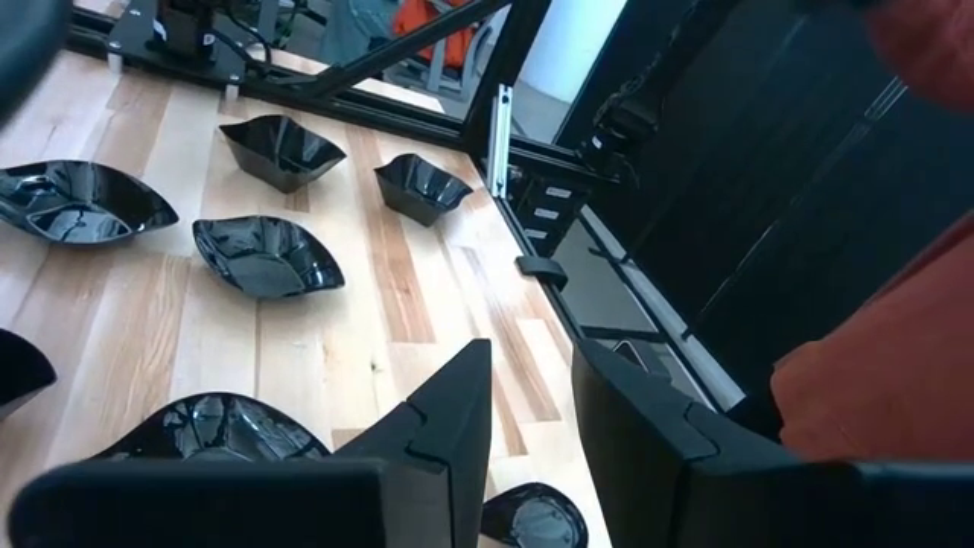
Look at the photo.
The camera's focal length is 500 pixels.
The glossy black teardrop plate at (x=285, y=154) measures 9 cm across.
For the glossy black teardrop-shaped mini plate at (x=72, y=203) versus the glossy black teardrop plate at (x=285, y=154), the deeper object is the glossy black teardrop plate.
